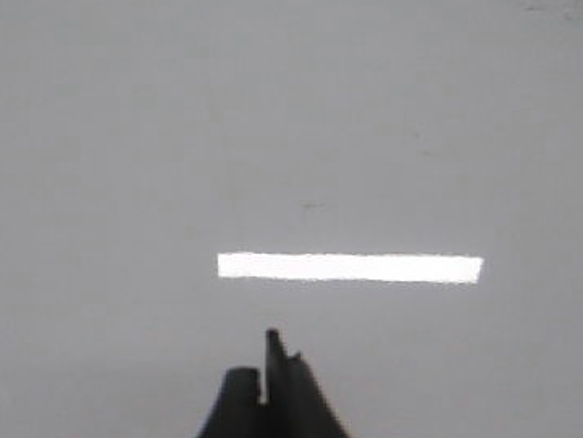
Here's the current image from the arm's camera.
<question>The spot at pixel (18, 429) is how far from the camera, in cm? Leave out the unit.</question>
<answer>32.5</answer>
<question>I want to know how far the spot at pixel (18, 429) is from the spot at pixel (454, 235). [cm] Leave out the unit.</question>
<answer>19.7</answer>
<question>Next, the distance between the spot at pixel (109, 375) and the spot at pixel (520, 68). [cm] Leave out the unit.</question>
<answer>21.5</answer>
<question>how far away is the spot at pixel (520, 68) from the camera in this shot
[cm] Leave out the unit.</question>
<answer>33.8</answer>
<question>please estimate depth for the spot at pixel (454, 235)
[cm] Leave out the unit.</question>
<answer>32.9</answer>
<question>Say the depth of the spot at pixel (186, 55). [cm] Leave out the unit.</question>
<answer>33.9</answer>
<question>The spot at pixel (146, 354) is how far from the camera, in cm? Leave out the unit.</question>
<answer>32.7</answer>
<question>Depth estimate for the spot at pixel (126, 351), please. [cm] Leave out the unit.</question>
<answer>32.7</answer>
